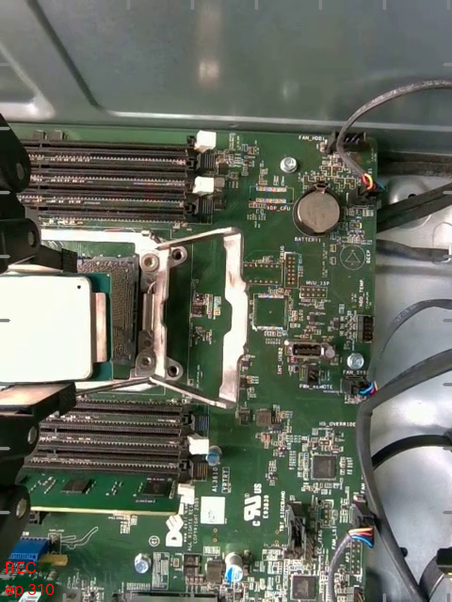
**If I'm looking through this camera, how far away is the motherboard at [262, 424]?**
17.7cm

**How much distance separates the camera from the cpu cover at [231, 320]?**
18.0cm

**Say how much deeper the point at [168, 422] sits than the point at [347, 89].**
2.6cm

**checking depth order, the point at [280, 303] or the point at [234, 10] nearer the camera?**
The point at [234, 10]

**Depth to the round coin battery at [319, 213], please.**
17.6cm

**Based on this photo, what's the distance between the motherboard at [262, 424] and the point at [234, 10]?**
16.1cm

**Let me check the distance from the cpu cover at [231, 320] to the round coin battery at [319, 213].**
6.6cm

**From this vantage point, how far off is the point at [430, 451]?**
19.4cm

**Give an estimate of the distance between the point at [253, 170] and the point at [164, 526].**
17.8cm

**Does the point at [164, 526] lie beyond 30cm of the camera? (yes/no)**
No

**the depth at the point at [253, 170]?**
18.2cm

